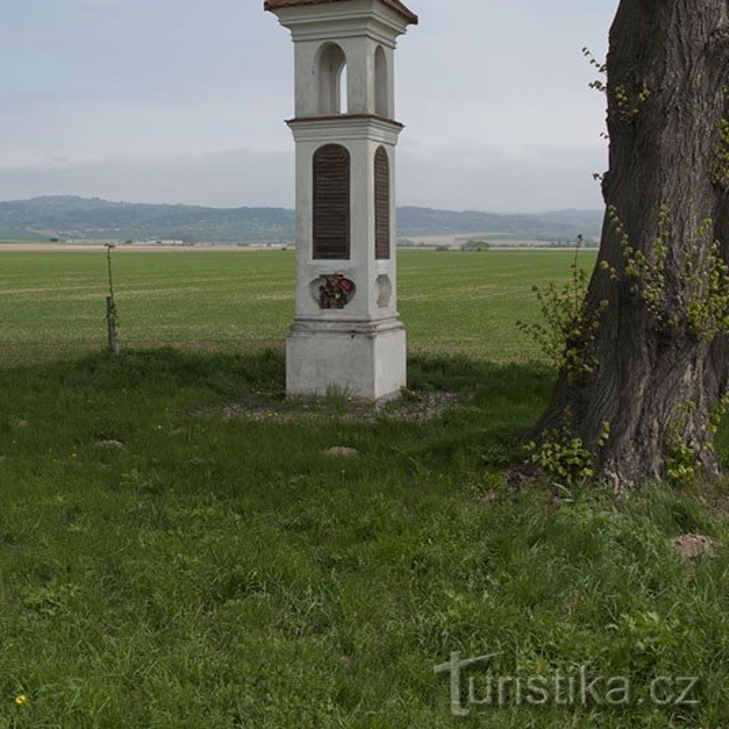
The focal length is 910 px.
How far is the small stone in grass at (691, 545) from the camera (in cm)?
519.1
